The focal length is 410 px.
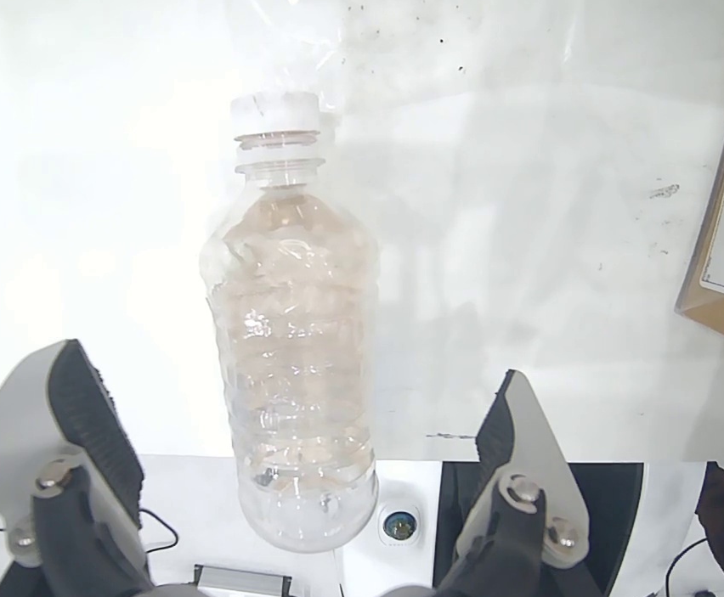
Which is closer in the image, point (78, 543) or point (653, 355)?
point (78, 543)

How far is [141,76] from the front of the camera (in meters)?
0.16

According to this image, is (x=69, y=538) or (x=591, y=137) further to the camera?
(x=591, y=137)

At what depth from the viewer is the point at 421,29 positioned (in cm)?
16.8

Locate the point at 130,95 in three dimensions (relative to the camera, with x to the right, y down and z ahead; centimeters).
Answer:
(-9.4, -8.4, 16.2)

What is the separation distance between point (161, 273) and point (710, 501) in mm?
1157

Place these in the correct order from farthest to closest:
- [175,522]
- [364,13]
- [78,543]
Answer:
[175,522]
[364,13]
[78,543]

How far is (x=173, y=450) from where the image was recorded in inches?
8.46

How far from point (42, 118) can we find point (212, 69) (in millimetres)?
77

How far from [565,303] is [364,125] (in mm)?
126

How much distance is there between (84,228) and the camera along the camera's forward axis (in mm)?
175

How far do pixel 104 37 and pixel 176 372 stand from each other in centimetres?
15.0

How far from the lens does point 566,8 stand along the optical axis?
17.1cm

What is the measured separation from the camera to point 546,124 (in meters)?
0.18

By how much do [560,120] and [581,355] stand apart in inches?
4.42

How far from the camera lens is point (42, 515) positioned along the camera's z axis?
0.06m

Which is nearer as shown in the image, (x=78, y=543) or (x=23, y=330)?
(x=78, y=543)

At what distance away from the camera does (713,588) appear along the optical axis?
1223 mm

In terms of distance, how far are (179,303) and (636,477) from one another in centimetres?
68.3

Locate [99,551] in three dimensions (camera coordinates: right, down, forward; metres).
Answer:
(-0.046, 0.045, 0.060)

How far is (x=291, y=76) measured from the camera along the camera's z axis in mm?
168

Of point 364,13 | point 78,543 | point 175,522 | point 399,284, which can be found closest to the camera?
point 78,543

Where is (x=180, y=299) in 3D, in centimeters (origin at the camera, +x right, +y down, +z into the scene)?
(-8.8, 0.0, 19.0)
